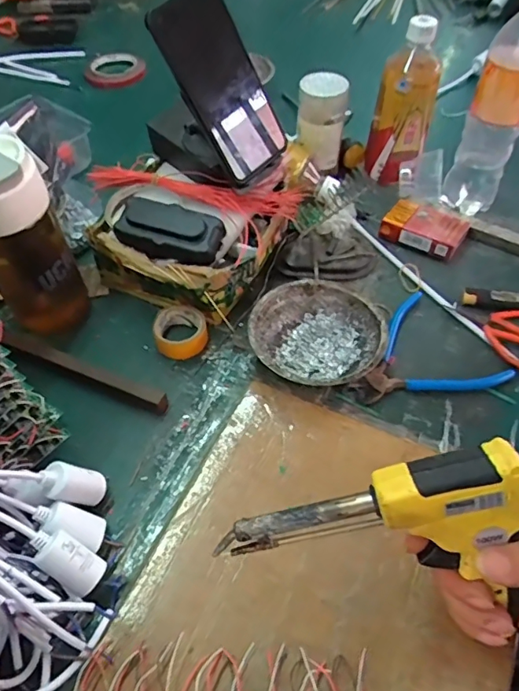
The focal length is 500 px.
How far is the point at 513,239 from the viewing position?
1.974 feet

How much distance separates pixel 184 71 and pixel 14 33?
80.7cm

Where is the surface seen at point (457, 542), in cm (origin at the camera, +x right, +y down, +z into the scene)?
(11.5, 11.5, 29.7)

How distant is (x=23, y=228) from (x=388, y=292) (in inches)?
14.87

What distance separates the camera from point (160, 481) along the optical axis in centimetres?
42.8

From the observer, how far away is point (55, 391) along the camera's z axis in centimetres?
48.0

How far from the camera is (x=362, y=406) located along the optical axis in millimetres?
473

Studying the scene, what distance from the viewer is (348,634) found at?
1.164 feet

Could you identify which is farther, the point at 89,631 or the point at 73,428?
the point at 73,428

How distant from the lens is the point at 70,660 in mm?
331

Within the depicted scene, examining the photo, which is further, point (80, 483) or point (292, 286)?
point (292, 286)

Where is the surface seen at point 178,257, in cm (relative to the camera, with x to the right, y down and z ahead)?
(-8.1, -8.8, 50.2)

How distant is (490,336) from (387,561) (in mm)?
259

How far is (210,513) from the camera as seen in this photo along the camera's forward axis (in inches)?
15.99

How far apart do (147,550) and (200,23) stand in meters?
0.451

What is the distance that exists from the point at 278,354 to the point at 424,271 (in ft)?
0.675

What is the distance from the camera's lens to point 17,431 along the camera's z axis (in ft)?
1.342

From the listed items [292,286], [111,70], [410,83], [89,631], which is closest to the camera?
[89,631]

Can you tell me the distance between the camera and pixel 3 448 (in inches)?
15.83

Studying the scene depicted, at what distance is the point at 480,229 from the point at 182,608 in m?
0.525

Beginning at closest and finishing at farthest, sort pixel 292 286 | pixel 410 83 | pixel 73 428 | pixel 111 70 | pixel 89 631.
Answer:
1. pixel 89 631
2. pixel 73 428
3. pixel 292 286
4. pixel 410 83
5. pixel 111 70

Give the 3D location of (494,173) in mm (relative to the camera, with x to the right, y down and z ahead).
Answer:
(275, -202, 607)

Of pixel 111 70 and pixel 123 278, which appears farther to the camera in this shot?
pixel 111 70
